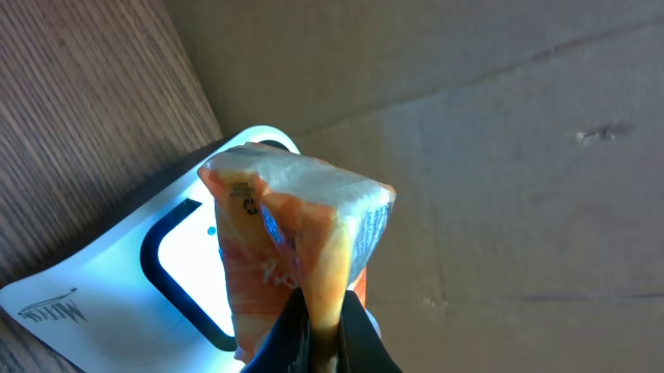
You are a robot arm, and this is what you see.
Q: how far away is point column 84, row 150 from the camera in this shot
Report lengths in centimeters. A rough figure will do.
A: 17 centimeters.
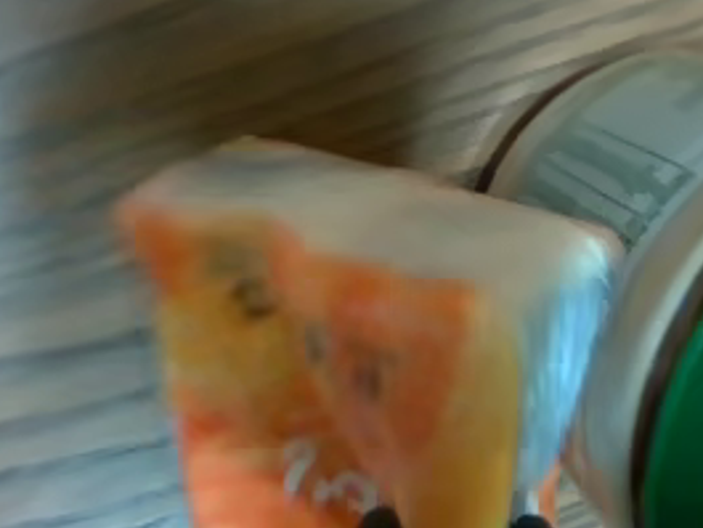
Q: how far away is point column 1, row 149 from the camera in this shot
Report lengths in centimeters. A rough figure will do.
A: 12 centimeters.
